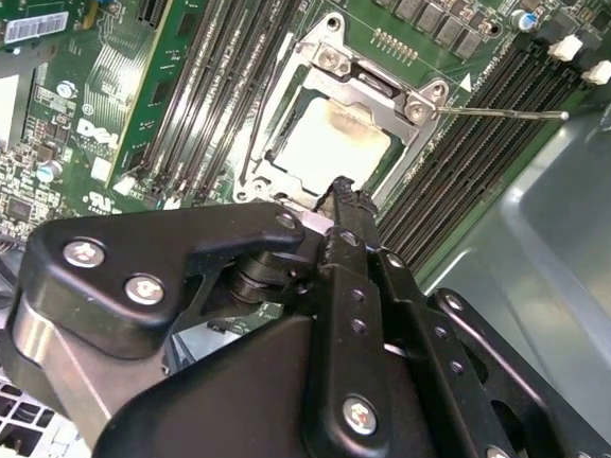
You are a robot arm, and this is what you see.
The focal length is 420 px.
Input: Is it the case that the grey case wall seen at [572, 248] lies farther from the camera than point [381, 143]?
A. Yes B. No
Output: B
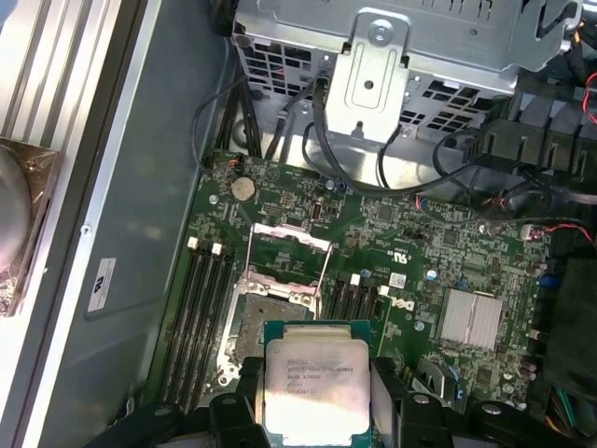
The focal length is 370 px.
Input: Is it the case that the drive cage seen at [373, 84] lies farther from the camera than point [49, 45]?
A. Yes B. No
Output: B
